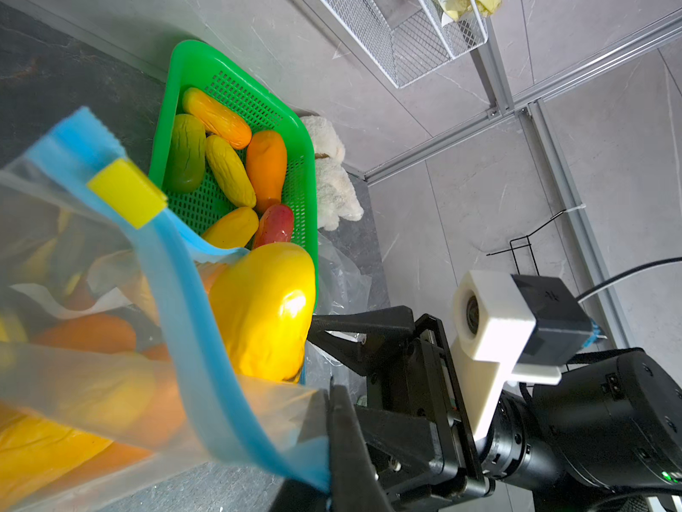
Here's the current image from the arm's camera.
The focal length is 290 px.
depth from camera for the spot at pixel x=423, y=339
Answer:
18.5 cm
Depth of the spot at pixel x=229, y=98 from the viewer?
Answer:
45.6 cm
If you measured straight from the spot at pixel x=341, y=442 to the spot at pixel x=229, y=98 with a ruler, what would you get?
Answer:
51.3 cm
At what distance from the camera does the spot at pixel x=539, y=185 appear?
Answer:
71.7 cm
